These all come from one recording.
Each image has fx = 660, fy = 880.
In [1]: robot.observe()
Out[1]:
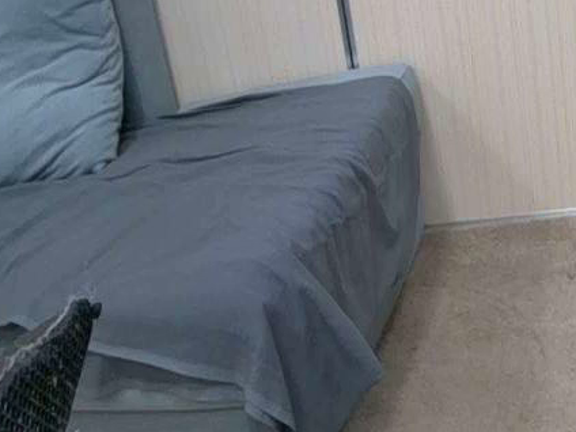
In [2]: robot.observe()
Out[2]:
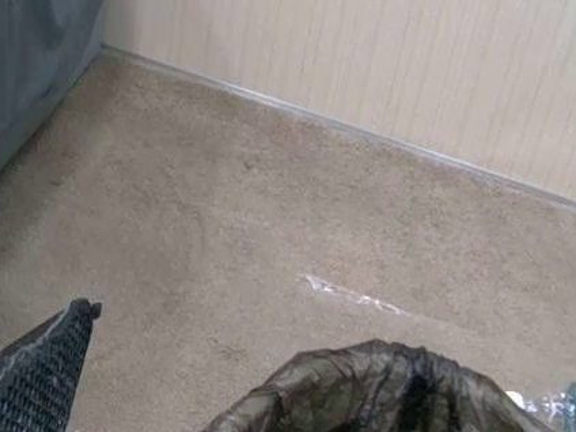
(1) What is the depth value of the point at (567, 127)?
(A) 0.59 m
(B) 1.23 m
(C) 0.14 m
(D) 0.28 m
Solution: (B)
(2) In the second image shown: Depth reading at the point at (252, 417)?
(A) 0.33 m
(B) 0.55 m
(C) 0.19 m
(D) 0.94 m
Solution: (A)
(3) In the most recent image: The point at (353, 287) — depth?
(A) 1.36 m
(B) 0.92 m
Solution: (B)
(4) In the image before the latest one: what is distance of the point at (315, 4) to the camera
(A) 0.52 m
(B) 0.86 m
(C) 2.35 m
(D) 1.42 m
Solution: (D)
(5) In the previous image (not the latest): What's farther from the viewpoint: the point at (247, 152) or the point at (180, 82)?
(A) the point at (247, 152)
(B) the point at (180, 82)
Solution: (B)
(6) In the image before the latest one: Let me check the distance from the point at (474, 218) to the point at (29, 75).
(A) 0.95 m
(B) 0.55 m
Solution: (A)
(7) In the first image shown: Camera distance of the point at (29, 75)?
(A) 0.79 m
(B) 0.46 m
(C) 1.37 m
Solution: (C)
